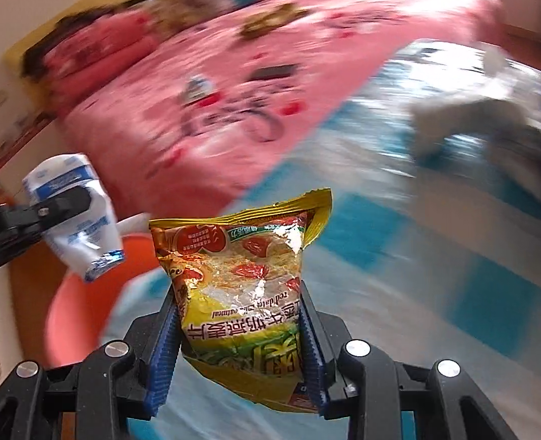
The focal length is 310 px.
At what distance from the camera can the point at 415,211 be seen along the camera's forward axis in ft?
0.70

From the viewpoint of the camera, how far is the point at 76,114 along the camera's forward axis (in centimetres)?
121.7

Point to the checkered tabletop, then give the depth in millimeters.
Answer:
(416, 282), 179 millimeters

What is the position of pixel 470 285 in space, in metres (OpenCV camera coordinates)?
(0.128, 0.042, 0.165)

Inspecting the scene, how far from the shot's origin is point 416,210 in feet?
0.70

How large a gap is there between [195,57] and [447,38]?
0.92 m

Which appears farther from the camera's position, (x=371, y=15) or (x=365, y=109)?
(x=371, y=15)

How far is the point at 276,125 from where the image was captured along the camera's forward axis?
1.721ft

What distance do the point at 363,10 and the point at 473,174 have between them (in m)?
1.02

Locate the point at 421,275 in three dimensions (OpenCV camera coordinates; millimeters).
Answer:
(97, 35, 181)

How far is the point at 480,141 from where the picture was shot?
234 millimetres

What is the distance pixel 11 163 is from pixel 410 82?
1.87m

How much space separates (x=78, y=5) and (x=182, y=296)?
2334mm

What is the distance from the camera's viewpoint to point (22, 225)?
13.7 cm

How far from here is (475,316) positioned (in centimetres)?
15.2

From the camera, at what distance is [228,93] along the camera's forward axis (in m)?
0.72

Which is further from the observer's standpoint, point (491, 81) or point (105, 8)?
point (105, 8)

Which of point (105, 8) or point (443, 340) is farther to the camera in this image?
point (105, 8)
